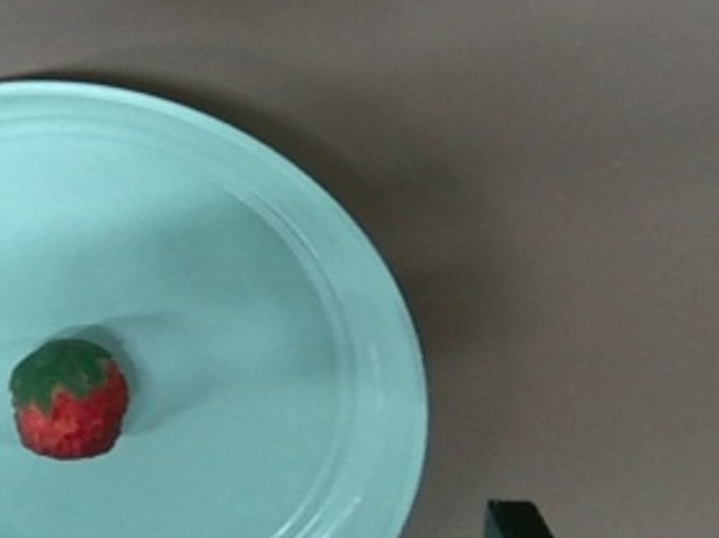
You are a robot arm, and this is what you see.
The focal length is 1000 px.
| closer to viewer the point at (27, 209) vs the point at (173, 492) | The point at (27, 209). |
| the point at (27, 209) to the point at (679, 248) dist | 18.4 centimetres. |
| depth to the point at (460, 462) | 31.9 centimetres. |
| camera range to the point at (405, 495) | 28.8 centimetres. |
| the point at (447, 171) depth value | 28.0 centimetres. |
